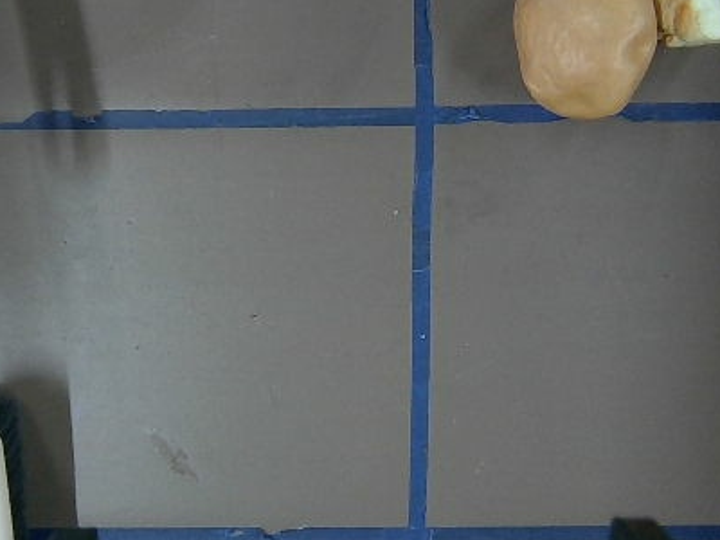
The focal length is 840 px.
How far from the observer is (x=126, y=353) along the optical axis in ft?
1.506

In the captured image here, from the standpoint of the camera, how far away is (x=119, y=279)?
1.483ft

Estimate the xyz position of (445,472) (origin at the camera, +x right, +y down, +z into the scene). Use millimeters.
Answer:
(48, 114, 482)

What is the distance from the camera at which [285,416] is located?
47.1cm

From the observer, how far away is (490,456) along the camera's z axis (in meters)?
0.483

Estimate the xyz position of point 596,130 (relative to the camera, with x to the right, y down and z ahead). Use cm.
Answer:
(12.6, -7.5, 45.7)

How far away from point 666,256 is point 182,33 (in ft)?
0.942

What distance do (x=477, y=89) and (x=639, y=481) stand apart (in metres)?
0.239

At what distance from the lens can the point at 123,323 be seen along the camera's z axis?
1.497 feet

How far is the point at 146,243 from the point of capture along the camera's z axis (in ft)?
1.476

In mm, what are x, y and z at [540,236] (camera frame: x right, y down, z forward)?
(98, -18, 464)

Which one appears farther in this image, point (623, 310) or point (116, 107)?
point (623, 310)

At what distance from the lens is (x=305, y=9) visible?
0.436 m

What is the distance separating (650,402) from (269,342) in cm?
21.4

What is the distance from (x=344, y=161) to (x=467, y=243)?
81 mm

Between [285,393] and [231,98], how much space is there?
0.165 meters

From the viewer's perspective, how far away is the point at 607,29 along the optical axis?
15.43 inches

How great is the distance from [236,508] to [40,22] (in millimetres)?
289

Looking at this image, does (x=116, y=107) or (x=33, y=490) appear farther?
(x=33, y=490)

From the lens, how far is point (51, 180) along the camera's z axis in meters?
0.441

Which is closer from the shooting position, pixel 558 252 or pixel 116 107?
pixel 116 107
